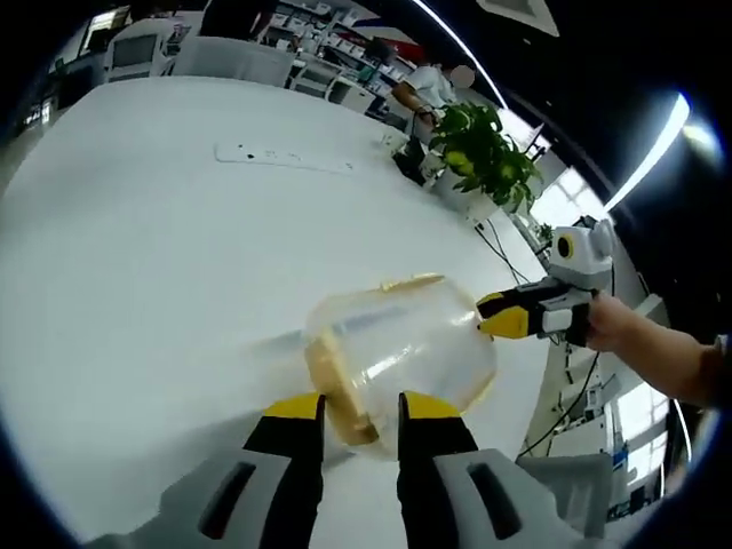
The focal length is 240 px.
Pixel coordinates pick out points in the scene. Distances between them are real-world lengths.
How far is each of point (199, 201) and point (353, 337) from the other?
0.22 meters

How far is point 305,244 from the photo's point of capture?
10.21 inches

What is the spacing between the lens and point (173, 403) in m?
0.11

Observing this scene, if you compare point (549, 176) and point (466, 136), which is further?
point (549, 176)

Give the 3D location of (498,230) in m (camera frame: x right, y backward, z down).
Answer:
(0.607, -0.931, -0.235)

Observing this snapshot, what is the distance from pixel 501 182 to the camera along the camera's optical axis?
1.742ft

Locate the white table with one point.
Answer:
(137, 252)

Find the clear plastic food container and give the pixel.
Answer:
(400, 349)

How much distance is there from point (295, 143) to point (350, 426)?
45.7 centimetres

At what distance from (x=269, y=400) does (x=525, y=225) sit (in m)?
3.83

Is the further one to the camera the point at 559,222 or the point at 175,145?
the point at 559,222

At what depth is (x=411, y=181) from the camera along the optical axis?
1.959 ft

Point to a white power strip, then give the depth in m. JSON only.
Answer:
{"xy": [280, 158], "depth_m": 0.334}

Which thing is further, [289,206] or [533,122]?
[533,122]

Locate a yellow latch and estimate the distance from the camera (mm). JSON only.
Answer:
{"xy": [335, 389], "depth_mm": 114}

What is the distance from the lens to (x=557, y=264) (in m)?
0.21

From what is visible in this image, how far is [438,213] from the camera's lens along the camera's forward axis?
56.1 centimetres

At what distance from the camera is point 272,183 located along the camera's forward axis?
28.8 cm

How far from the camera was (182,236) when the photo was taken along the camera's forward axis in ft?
0.58

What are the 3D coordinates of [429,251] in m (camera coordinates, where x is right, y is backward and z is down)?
(0.120, -0.410, -0.057)

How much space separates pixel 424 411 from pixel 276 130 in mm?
502

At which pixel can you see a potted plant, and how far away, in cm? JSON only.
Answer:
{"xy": [486, 154], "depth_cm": 51.1}
